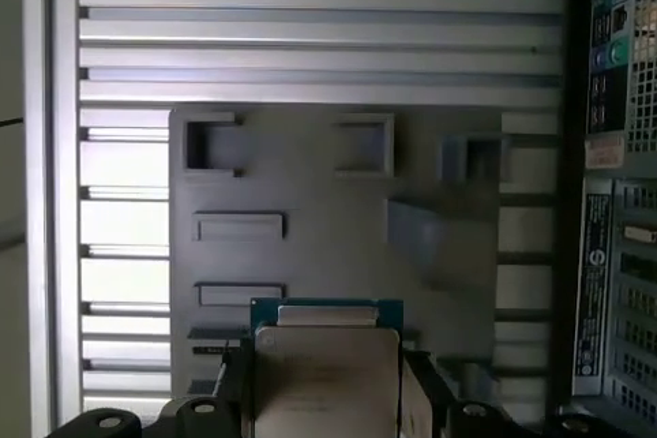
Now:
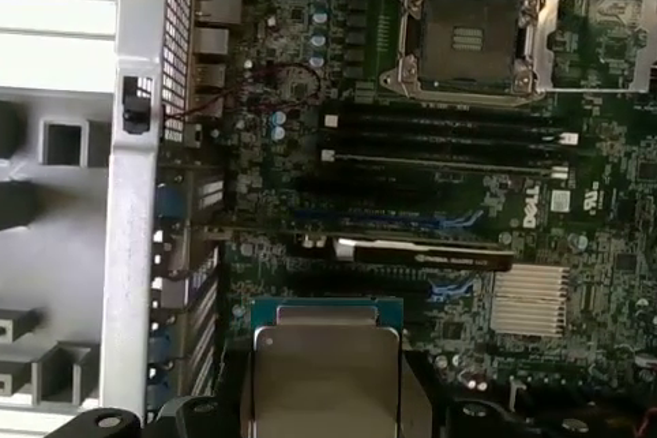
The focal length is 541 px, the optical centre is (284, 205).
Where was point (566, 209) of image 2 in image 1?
out of view
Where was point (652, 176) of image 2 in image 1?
out of view
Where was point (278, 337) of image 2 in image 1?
moved
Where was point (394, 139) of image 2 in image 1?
out of view
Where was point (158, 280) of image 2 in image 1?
out of view
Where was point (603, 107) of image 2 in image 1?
out of view
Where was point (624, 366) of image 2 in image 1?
out of view
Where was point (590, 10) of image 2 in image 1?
out of view
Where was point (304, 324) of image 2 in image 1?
moved
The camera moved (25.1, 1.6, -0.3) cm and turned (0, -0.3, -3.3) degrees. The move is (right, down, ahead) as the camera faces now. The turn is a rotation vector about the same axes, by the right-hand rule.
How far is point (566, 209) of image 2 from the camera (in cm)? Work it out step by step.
Same point in image 1: out of view, so can't triangulate
Depth by eye ~ 33.9 cm
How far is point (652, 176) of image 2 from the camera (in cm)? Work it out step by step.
Same point in image 1: out of view, so can't triangulate
Depth by eye ~ 33.7 cm
